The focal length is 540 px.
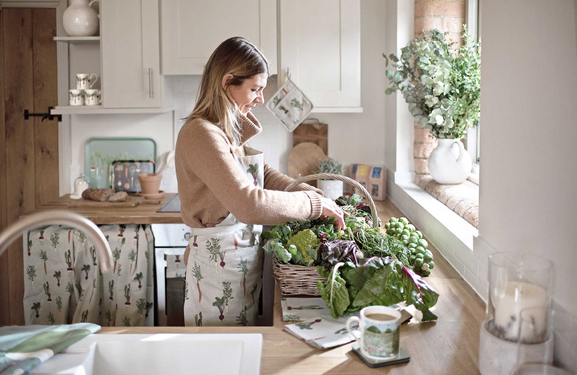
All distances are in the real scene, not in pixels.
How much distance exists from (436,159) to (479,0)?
898 millimetres

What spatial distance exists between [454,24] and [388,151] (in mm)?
865

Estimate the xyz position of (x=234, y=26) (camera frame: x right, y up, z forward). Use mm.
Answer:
(-301, 898, 3014)

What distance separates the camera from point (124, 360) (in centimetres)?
138

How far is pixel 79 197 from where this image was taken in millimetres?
3209

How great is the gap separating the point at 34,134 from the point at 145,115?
74 centimetres

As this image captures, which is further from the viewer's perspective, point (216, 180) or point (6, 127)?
point (6, 127)

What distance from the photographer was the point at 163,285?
2.82 metres

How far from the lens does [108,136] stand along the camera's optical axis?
3.48 metres

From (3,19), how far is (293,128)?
198 centimetres

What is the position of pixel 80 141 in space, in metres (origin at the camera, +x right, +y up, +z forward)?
(-1.34, 0.30, 3.48)

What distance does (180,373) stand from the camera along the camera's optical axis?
138cm

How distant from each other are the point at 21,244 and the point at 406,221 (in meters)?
2.48

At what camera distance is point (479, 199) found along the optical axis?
164 centimetres

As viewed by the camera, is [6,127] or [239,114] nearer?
[239,114]

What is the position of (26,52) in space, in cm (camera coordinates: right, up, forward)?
(-166, 85, 342)

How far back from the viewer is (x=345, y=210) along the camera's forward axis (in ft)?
6.58

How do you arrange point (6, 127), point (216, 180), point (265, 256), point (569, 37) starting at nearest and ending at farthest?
point (569, 37)
point (216, 180)
point (265, 256)
point (6, 127)

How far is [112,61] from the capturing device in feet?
9.99

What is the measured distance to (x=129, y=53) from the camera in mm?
3037

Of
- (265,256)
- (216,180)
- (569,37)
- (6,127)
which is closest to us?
(569,37)

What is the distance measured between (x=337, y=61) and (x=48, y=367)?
7.58 feet
